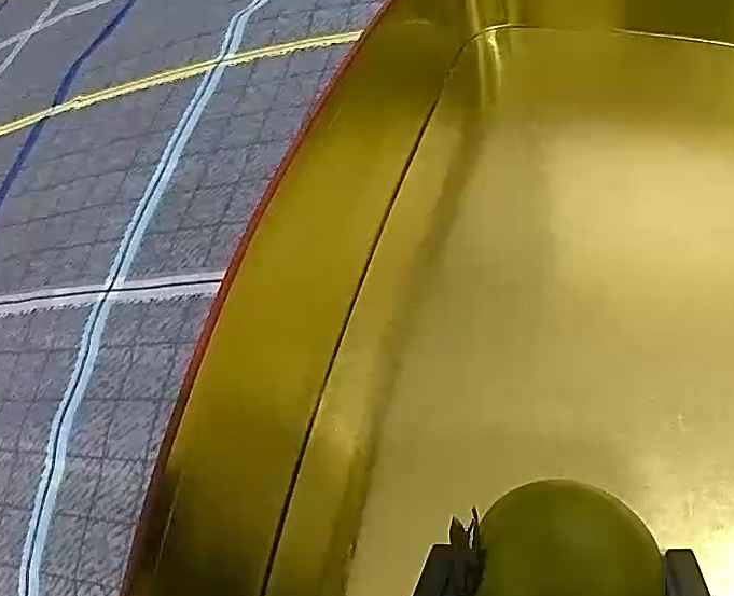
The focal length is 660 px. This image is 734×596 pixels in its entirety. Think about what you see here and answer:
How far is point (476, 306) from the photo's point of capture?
0.512 feet

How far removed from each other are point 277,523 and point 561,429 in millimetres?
65

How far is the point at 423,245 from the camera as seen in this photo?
17.0cm

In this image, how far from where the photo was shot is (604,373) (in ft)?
0.451

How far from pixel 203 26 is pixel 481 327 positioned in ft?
0.714

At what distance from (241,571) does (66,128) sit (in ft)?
0.761

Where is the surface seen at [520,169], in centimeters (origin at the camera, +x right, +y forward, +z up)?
(4.0, 17.6, 3.6)

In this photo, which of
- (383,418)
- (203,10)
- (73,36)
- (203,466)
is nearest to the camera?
(203,466)

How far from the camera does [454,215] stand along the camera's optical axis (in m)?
0.173

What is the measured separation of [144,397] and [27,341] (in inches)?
2.60

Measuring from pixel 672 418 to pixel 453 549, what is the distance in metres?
0.059

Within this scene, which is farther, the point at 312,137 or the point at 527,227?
the point at 527,227

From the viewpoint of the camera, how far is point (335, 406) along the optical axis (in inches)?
5.99

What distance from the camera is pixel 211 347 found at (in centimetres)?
11.7

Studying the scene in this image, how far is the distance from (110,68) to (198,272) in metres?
0.165

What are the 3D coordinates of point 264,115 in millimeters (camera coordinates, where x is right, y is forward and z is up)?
(-39, 228, 64)

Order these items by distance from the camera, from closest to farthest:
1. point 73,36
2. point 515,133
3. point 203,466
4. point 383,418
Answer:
1. point 203,466
2. point 383,418
3. point 515,133
4. point 73,36

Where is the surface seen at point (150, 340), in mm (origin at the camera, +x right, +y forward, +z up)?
(-64, 186, -10)

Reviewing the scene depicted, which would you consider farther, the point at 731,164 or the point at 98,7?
the point at 98,7

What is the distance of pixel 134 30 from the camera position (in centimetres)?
31.2

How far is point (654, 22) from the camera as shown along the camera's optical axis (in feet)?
0.607

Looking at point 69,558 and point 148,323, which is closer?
point 69,558

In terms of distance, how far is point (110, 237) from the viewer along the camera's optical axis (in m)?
0.220
